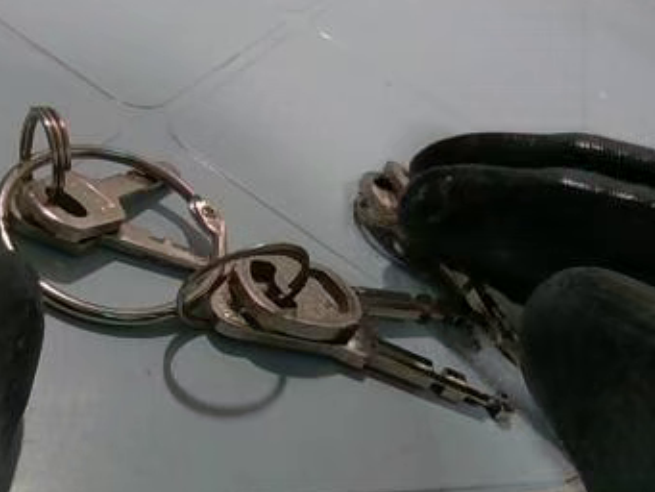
Which is closer to where the photo was taken from, the spot at x=621, y=214 or the spot at x=444, y=268?
Answer: The closer one is the spot at x=621, y=214.
Along the viewing direction, how far away is the spot at x=258, y=393? (Unit: centimeters)
Answer: About 12.6 cm from the camera.
Under 20 cm from the camera, the spot at x=642, y=469? Answer yes or no.
Answer: yes
What's the straight distance from the spot at x=642, y=469 over to the spot at x=258, y=393? (Unit: centimeters)
Answer: The distance is about 6.1 cm.
in the picture how much farther away the spot at x=191, y=98 is than the spot at x=477, y=335
(Unit: centimeters)
Answer: 2.9 cm.
